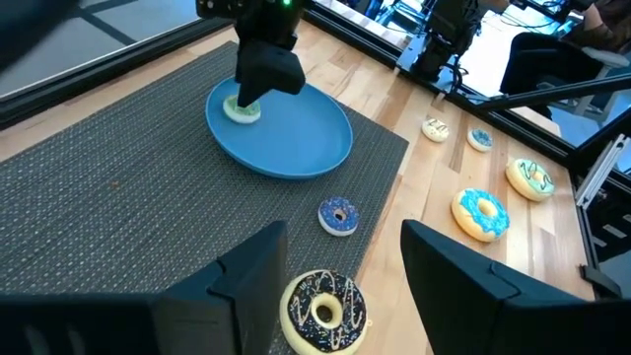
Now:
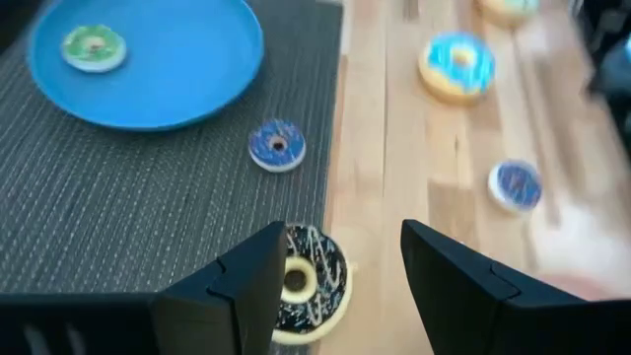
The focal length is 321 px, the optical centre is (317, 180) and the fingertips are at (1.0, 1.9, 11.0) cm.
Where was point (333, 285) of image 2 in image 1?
[353, 326]
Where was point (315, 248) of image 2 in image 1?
[348, 294]
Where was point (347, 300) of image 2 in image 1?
[360, 341]
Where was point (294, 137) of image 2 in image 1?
[352, 214]
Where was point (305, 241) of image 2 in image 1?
[342, 286]
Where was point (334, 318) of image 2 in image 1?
[348, 349]
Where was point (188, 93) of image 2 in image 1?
[289, 158]
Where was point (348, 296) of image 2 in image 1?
[361, 339]
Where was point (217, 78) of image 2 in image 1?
[311, 156]
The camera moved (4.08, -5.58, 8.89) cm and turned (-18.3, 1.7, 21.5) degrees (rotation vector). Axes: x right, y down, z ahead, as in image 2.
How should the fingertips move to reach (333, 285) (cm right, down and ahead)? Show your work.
Same point in image 1: (353, 326)
Lens distortion: small
Corrected for the turn = (353, 326) rotated by (18.3, -1.7, -21.5) degrees = (370, 197)
Parallax in y = 197 - 285 = -88 px
Pixels from centre = 197 - 180 = 17 px
Depth = (focal length × move down - pixels from centre × move ahead) / parallax = (321 × (-5.58) - 17 × 8.89) / (-88) = (-1791.18 - 151.13) / (-88) = -1942.31 / (-88) = 22.1 cm
Right of the camera = (x - centre x) × depth / focal length = (333 - 317) × 22.1 / 321 = 1.1 cm
Down from the camera = (y - centre y) × depth / focal length = (285 - 180) × 22.1 / 321 = 7.2 cm
From the fingertips = (right, down, depth) - fingertips = (1.1, 7.2, 22.1) - (1.0, 1.9, 11.0) = (0.1, 5.3, 11.1) cm
Between the fingers? no
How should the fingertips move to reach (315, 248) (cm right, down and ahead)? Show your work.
Same point in image 1: (348, 294)
Lens distortion: small
Corrected for the turn = (348, 294) rotated by (18.3, -1.7, -21.5) degrees = (356, 173)
Parallax in y = 173 - 248 = -75 px
Pixels from centre = 173 - 180 = -7 px
Depth = (focal length × move down - pixels from centre × move ahead) / parallax = (321 × (-5.58) - (-7) × 8.89) / (-75) = (-1791.18 - (-62.23)) / (-75) = -1728.95 / (-75) = 23.1 cm
Right of the camera = (x - centre x) × depth / focal length = (315 - 317) × 23.1 / 321 = -0.1 cm
Down from the camera = (y - centre y) × depth / focal length = (248 - 180) × 23.1 / 321 = 4.9 cm
From the fingertips = (right, down, depth) - fingertips = (-0.1, 4.9, 23.1) - (1.0, 1.9, 11.0) = (-1.1, 3.0, 12.1) cm
Between the fingers? no
